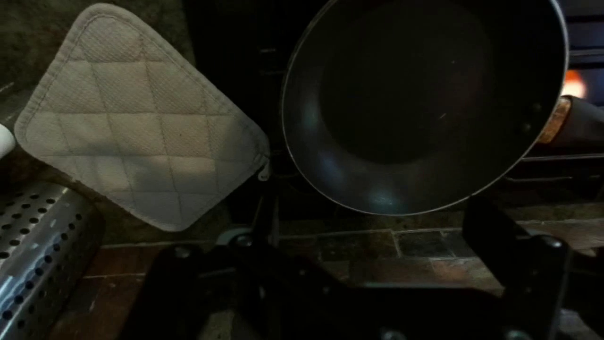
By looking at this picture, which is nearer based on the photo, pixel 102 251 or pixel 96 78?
pixel 96 78

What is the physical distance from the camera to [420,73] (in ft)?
0.888

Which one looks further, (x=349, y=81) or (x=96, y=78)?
(x=96, y=78)

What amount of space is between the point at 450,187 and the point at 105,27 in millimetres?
325

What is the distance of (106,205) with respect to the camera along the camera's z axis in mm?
416

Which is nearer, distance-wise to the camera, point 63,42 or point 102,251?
point 63,42

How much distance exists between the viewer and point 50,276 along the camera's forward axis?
349 mm

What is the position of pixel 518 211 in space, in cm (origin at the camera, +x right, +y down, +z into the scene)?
(26.9, 5.1, 43.5)

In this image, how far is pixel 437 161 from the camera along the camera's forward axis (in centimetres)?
30.9

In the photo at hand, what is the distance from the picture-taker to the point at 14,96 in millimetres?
336

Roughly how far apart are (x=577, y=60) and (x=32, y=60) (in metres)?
0.496

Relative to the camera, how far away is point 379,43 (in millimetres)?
255

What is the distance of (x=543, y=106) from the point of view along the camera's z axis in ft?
0.831

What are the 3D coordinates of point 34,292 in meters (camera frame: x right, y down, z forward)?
(-0.255, 0.114, 0.328)

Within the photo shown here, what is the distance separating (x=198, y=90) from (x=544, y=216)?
0.442 meters

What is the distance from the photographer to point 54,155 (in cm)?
36.6

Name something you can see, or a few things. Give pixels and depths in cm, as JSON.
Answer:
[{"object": "perforated metal canister", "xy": [42, 250], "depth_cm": 34.7}, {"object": "pan", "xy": [425, 94], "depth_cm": 28.1}, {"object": "white quilted pot holder", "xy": [141, 127], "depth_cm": 34.7}]

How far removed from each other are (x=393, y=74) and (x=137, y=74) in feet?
0.743
